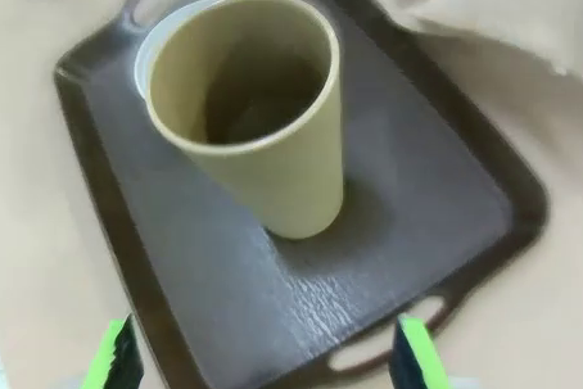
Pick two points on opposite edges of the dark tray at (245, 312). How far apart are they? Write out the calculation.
Actual size ~ 28.8 cm
Opposite edges: (109, 239), (456, 89)
Size in the image = sqrt((456 - 109)**2 + (239 - 89)**2) = 378 px
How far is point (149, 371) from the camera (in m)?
0.322
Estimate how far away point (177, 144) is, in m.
0.187
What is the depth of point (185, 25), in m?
0.217
